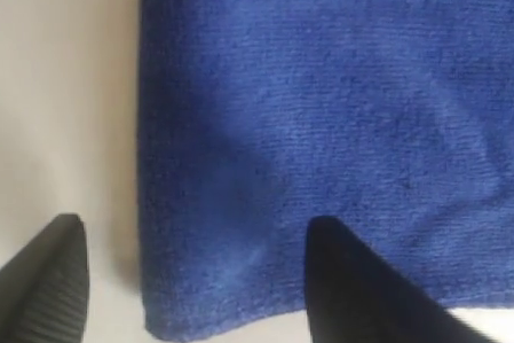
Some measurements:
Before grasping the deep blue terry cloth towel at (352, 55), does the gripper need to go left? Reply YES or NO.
NO
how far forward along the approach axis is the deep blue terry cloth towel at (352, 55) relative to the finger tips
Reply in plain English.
For the fingertips to be even with the deep blue terry cloth towel at (352, 55), the arm must advance 1.0 inches.
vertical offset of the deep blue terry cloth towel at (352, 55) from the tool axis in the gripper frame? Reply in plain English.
The gripper's vertical error to the deep blue terry cloth towel at (352, 55), expressed in its own frame, is 1.5 inches up.
